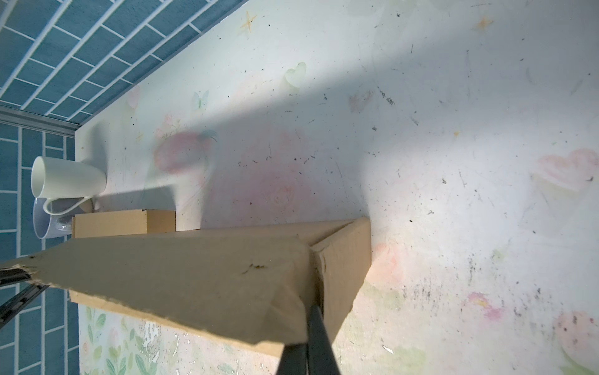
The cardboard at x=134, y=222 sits 40.5 cm from the gripper's fingertips.
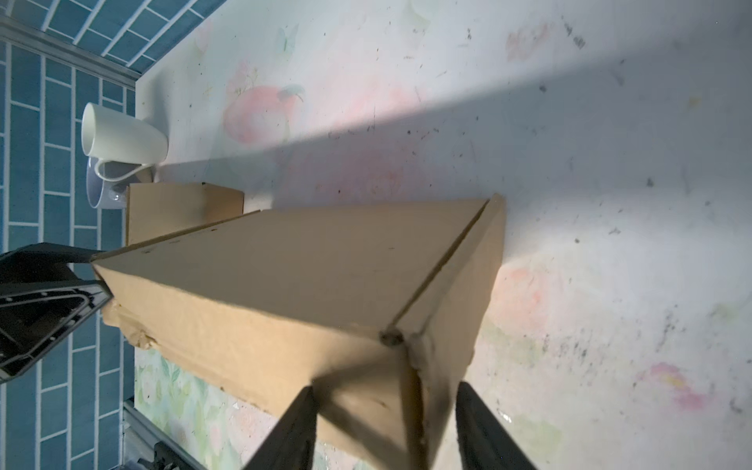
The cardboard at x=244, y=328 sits 5.8 cm from the gripper's fingertips.
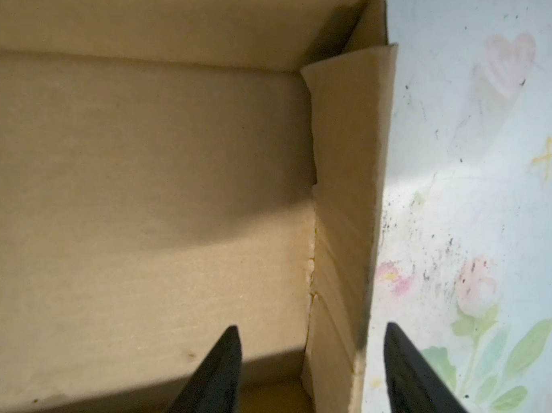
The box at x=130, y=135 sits 10.0 cm from the gripper's fingertips.
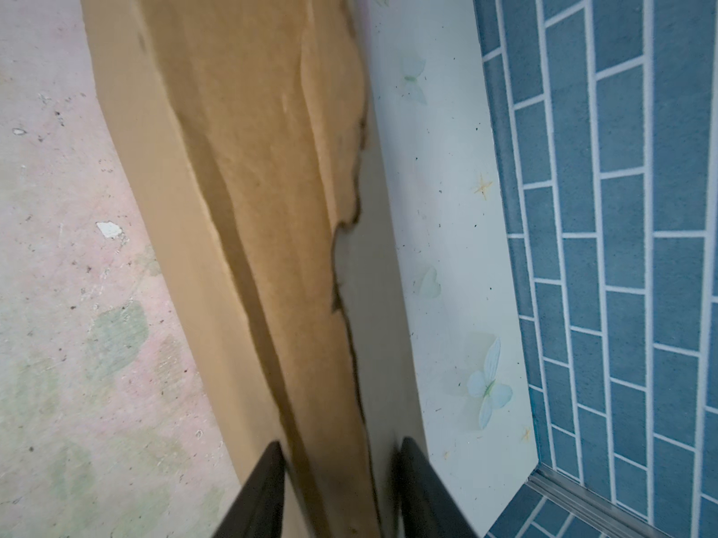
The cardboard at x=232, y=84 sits 9.4 cm from the gripper's fingertips.
